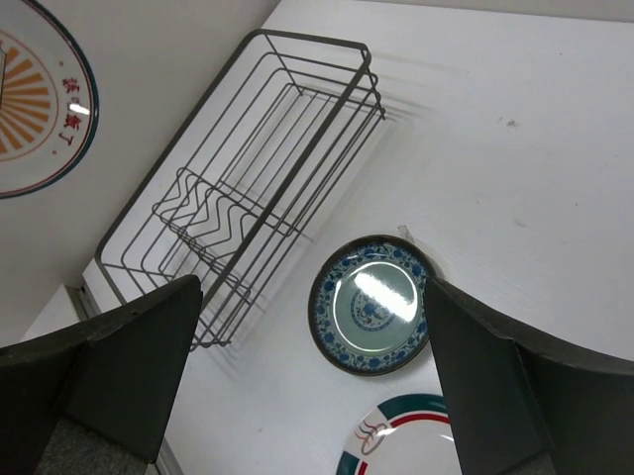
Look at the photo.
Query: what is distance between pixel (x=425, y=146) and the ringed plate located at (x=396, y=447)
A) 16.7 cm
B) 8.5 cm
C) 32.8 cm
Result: C
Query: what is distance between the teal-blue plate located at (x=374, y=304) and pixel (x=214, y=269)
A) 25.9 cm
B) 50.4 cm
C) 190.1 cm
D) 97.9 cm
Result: A
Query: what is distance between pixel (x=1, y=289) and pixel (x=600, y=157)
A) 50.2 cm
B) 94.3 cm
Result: B
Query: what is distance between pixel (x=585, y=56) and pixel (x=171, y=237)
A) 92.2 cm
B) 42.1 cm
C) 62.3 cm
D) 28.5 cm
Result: C
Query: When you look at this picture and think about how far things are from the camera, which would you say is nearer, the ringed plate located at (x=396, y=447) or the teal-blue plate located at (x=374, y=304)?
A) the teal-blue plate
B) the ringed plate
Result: B
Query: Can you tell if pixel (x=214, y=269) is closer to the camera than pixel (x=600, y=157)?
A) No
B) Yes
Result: A
